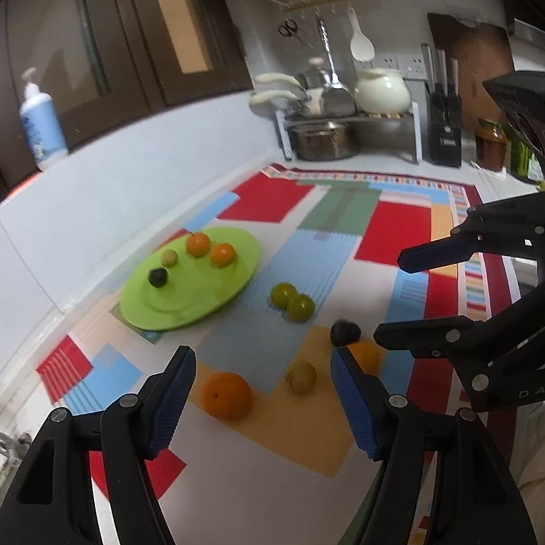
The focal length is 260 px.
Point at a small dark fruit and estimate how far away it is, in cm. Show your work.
Position in the image: (346, 332)
Endpoints: (329, 334), (360, 329)
Apparent size = √((360 − 329)² + (334 − 329)²) = 31 px
Physical size ≈ 2.7 cm
Depth = focal length × physical size / apparent size = 260 × 2.7 / 31 = 22.6 cm
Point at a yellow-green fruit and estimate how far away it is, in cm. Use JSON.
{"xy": [299, 375], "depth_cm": 19.1}
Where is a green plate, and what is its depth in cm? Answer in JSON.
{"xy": [197, 288], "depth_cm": 34.2}
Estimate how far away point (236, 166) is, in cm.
59.0
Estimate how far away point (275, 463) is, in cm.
15.9
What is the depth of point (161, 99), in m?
0.429
